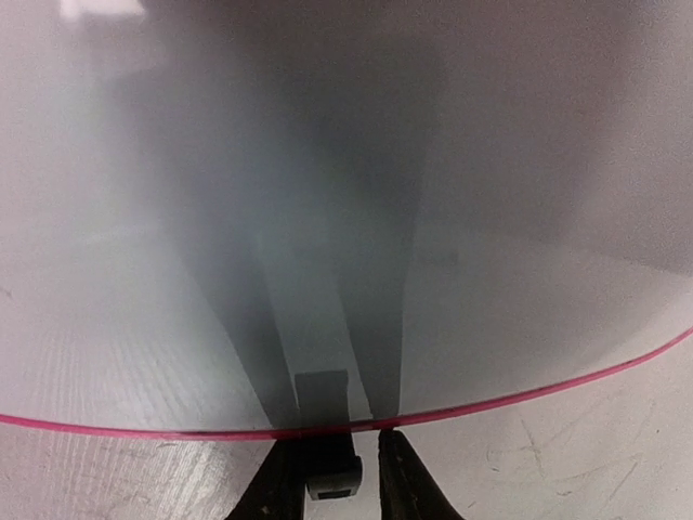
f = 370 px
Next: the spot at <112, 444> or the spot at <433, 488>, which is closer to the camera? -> spot at <433, 488>
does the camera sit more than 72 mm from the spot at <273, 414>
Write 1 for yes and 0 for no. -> 1
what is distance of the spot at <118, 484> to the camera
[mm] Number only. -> 99
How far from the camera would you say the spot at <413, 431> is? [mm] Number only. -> 112
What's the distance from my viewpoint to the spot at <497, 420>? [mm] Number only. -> 116
